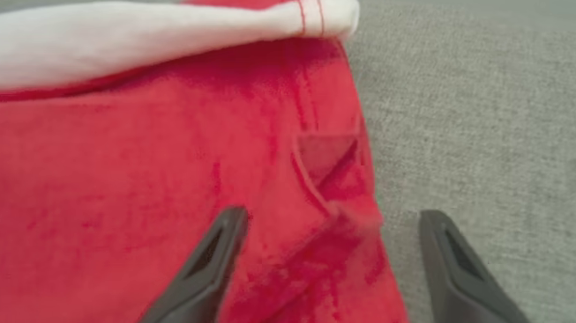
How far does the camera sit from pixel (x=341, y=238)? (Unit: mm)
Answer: 89mm
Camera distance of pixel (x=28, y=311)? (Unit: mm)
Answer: 91mm
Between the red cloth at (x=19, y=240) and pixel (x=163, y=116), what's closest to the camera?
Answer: the red cloth at (x=19, y=240)
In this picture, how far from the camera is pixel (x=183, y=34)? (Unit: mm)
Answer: 121mm
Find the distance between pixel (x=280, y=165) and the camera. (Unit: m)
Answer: 0.106m
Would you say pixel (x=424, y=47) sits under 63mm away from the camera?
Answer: nope
